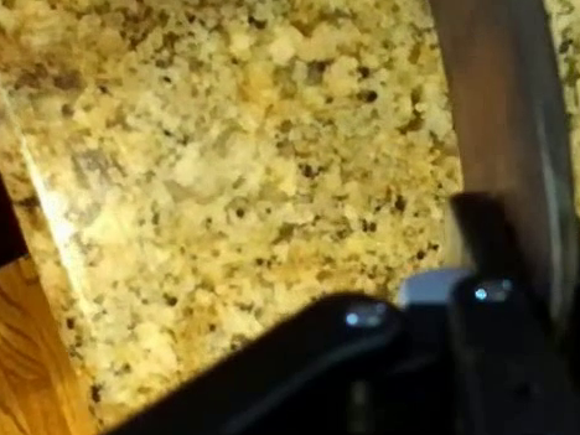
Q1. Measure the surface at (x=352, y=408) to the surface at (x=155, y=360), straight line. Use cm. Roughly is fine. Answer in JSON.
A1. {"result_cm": 24}

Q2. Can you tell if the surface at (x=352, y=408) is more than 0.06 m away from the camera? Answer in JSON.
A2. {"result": true}

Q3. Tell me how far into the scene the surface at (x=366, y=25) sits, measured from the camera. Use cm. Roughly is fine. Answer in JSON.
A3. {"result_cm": 33}

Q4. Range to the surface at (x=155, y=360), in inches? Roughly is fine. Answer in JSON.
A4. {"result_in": 14}

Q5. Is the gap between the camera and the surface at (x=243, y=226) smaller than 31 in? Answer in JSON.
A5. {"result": true}

